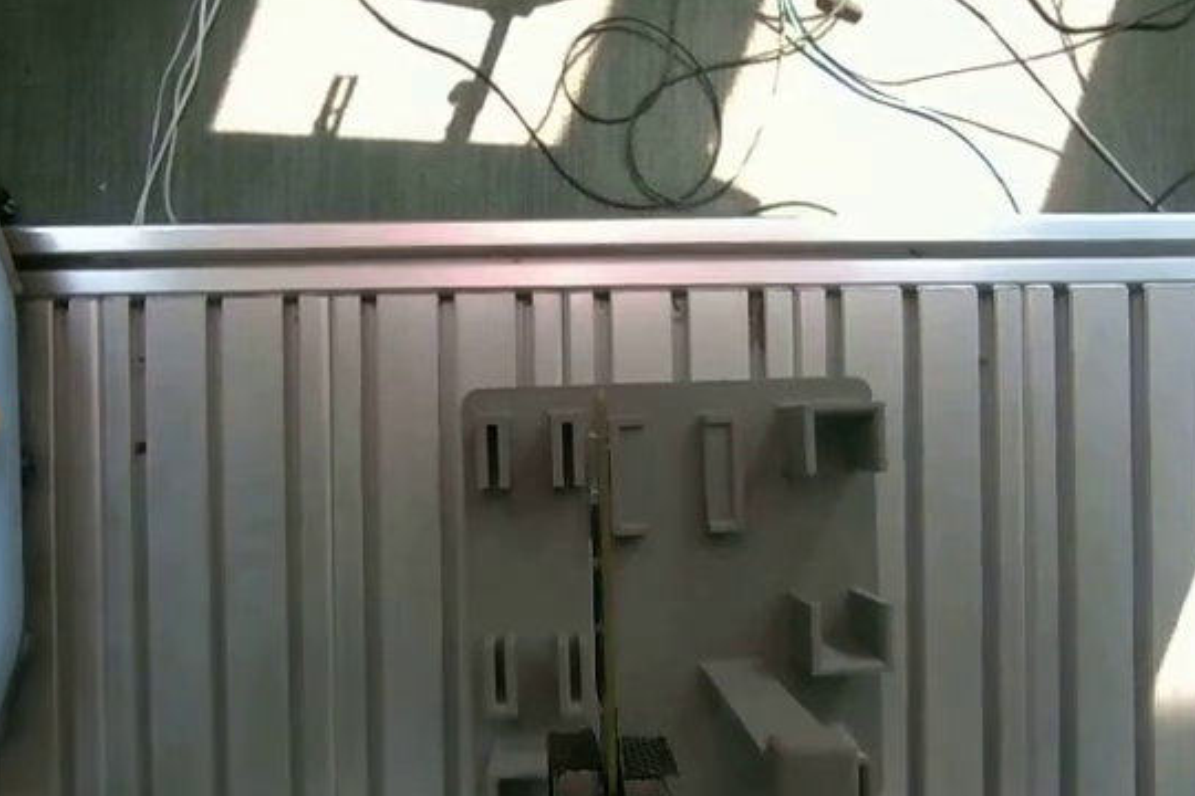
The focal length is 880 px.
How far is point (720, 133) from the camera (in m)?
1.301
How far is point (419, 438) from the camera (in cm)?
44.5
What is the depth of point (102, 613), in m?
0.443
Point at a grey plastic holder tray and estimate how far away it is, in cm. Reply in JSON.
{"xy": [753, 618], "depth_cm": 43.8}
